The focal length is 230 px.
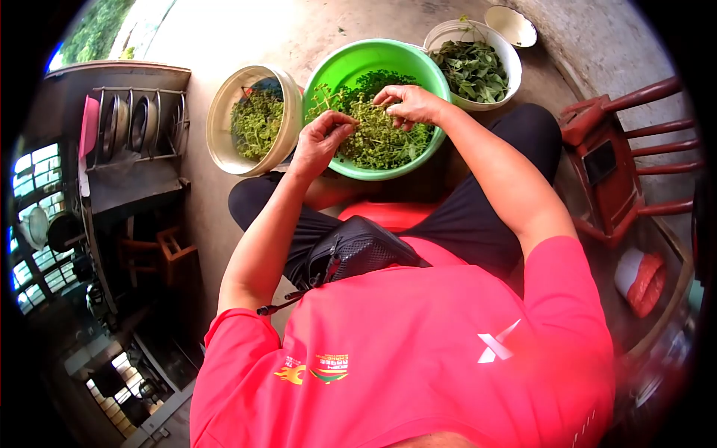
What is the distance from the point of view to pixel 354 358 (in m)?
0.18

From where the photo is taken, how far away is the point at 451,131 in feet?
1.00

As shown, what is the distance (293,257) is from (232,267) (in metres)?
0.16

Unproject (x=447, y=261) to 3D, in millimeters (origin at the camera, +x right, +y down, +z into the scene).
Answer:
(135, 52, 337)

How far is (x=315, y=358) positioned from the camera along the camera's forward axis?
175 mm

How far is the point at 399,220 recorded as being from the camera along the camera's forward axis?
52.2cm

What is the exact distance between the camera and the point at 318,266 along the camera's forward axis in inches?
13.82

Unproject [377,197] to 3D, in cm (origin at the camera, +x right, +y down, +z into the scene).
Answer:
(5.0, -9.4, 70.1)

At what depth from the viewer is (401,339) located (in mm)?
188

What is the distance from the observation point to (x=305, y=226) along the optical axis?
47.1 centimetres

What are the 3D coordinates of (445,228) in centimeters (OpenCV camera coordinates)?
(14.1, 0.1, 36.4)

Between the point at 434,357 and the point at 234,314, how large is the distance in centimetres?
23.1

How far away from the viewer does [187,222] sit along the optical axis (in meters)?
1.12

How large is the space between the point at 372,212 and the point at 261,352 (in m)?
0.44

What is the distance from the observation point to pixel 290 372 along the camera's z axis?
6.78 inches
